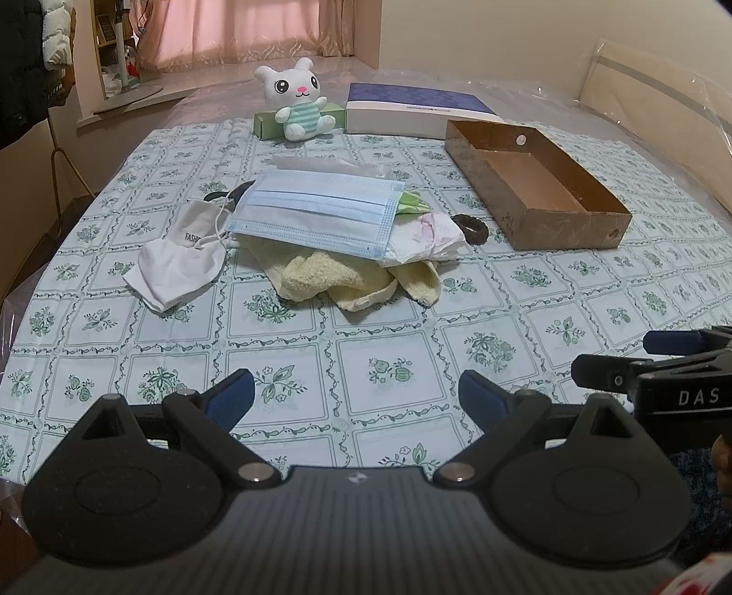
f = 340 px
**Which one is deeper in the image, the spot at (212, 257) or the spot at (188, 127)?**
The spot at (188, 127).

**Which one is deeper in the image, the spot at (454, 351) or the spot at (426, 20)?**
The spot at (426, 20).

**Which one is deeper in the image, the spot at (514, 33) or the spot at (530, 335)?**
The spot at (514, 33).

